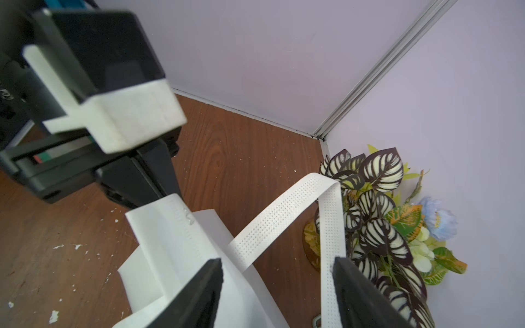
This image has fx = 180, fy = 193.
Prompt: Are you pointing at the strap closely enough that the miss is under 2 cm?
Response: No

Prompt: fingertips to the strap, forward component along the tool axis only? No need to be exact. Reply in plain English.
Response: Depth-wise, along the approach, the strap lies in front of the fingers by 10 cm.

